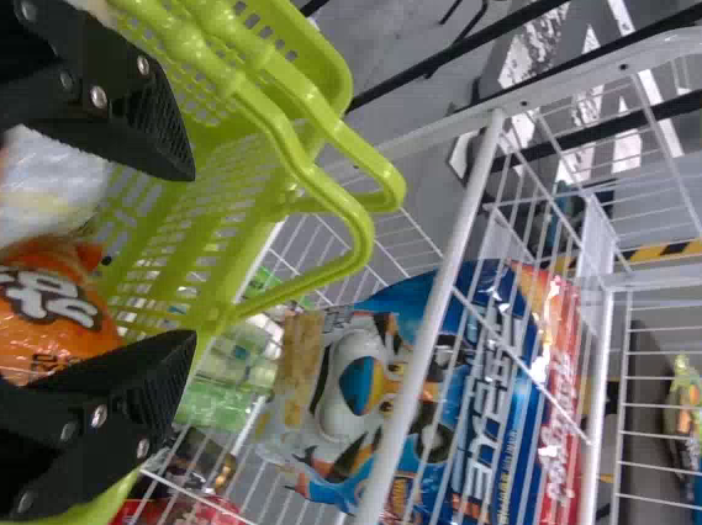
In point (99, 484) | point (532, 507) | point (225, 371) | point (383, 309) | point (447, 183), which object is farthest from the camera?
point (447, 183)

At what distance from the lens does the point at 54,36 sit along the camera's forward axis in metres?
0.109

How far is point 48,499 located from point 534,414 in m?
0.387

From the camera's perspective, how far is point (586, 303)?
527 millimetres

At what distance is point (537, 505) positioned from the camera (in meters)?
0.392

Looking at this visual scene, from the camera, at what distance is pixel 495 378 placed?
41.7 cm

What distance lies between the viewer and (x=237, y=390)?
29.29 inches

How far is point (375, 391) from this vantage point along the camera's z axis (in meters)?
0.447

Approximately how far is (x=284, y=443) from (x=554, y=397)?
253 mm

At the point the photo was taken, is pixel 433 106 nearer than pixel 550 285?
No

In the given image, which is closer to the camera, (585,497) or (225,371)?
(585,497)

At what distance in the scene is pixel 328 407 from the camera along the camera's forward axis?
45.9 cm

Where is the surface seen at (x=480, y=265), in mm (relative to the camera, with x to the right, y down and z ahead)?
(116, 3, 433)

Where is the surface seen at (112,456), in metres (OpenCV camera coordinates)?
(-0.061, 0.050, 0.127)

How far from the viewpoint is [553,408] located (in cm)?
42.1

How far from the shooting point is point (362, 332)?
487 mm

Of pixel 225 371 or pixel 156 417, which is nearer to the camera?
pixel 156 417

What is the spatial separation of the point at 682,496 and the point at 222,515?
1199mm

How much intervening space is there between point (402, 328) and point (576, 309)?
6.76 inches

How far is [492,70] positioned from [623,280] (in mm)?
2289

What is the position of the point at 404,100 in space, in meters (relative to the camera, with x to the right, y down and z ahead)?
(0.214, -0.656, 1.939)

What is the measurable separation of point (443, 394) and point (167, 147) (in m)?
0.307

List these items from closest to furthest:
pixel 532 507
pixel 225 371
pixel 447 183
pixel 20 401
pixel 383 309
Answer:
pixel 20 401 < pixel 532 507 < pixel 383 309 < pixel 225 371 < pixel 447 183
